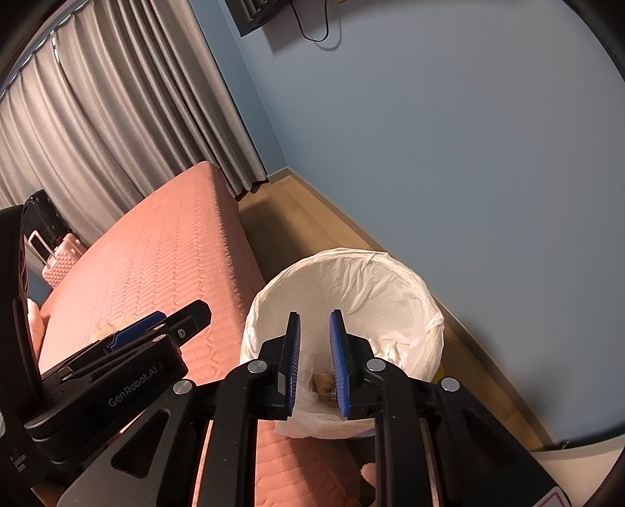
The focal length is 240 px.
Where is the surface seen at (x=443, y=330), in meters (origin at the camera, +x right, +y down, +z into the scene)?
(0.144, 0.076, 0.236)

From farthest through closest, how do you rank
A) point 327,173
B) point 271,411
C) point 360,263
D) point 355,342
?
point 327,173, point 360,263, point 355,342, point 271,411

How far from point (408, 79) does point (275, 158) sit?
1.425 m

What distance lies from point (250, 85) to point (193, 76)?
391 mm

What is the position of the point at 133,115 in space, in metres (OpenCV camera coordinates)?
(-1.146, -0.932, 0.991)

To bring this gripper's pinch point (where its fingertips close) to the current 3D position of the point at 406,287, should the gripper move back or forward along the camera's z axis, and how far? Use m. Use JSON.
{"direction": "forward", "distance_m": 0.177}

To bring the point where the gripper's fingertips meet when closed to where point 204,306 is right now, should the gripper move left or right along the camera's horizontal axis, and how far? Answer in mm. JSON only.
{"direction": "left", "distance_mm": 72}

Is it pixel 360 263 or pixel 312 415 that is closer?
pixel 312 415

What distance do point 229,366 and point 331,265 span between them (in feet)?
0.691

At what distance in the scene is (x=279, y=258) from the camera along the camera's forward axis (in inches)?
46.18

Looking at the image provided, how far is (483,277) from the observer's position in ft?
1.594

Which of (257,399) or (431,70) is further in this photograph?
(431,70)

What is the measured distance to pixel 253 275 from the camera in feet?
1.982

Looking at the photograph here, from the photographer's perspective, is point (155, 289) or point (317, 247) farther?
point (317, 247)

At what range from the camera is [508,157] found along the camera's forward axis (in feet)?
0.902

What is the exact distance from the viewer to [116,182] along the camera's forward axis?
3.857ft

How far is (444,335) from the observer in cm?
69.9

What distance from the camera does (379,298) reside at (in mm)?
384

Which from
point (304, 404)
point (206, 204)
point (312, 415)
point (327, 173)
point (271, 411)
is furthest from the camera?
point (327, 173)

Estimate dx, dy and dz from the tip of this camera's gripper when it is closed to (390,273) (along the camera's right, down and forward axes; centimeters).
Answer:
(10.7, -2.0, 19.9)

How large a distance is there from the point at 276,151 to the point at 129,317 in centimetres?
151.1

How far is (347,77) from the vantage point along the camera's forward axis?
51.4cm

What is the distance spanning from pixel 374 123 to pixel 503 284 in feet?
1.703

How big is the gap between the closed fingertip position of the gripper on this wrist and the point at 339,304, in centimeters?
30.3

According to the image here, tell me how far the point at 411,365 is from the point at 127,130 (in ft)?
6.092

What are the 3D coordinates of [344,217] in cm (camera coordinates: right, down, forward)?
(14.9, -21.9, 116.1)

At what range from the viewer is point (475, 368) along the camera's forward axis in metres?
0.585
